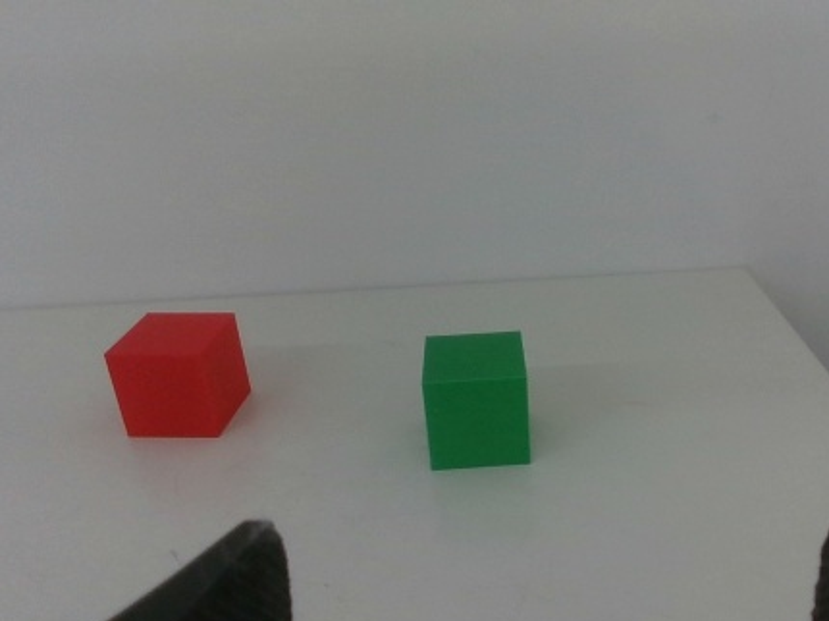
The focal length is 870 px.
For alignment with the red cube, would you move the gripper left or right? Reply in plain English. Going by the photo, left.
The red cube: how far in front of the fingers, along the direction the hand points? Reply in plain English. Something like 32.8 cm.
